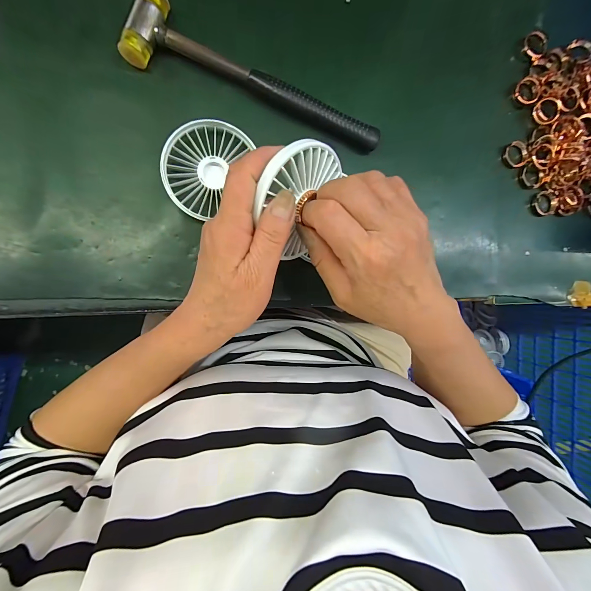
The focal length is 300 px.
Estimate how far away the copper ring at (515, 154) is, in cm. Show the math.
Opposite edges: (516, 140), (515, 168)
Physical span ≈ 3.1 cm
Span in the image = √((516 - 515)² + (168 - 140)²) = 28 px
Distance from the camera = focal length · physical span / span in the image = 300 · 3.1 / 28 = 33.2 cm
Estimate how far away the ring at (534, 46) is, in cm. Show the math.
Opposite edges: (534, 30), (534, 62)
Physical span ≈ 3.5 cm
Span in the image = 62 - 30 = 32 px
Distance from the camera = focal length · physical span / span in the image = 300 · 3.5 / 32 = 32.8 cm
